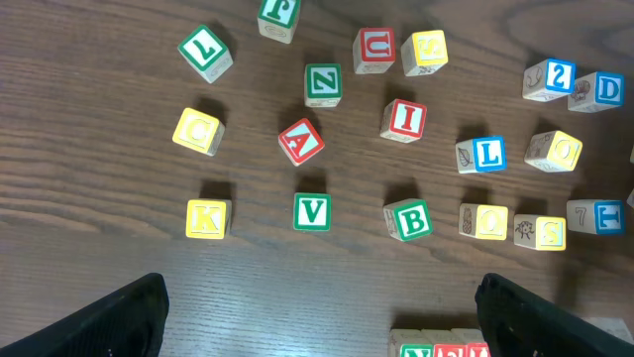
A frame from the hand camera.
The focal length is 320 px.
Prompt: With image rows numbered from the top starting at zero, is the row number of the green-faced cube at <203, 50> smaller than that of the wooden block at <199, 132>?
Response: yes

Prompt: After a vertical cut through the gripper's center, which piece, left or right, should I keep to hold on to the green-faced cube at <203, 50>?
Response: left

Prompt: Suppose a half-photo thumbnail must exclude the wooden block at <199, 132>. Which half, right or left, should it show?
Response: right

